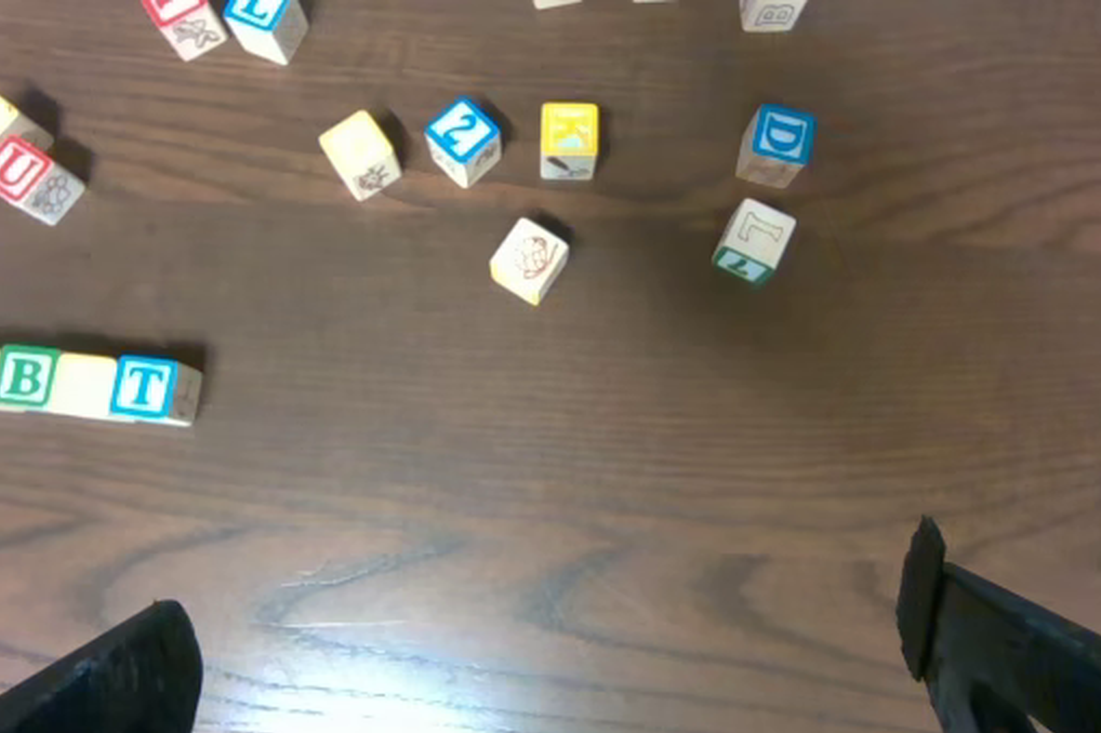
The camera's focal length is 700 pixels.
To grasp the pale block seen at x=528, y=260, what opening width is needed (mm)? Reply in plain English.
Measured across, the pale block seen at x=528, y=260 comes to 33 mm.

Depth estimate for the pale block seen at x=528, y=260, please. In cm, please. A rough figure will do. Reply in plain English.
The pale block seen at x=528, y=260 lies at roughly 36 cm from the camera.

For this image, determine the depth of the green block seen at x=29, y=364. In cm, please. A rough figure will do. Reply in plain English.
The estimated depth of the green block seen at x=29, y=364 from the camera is 35 cm.

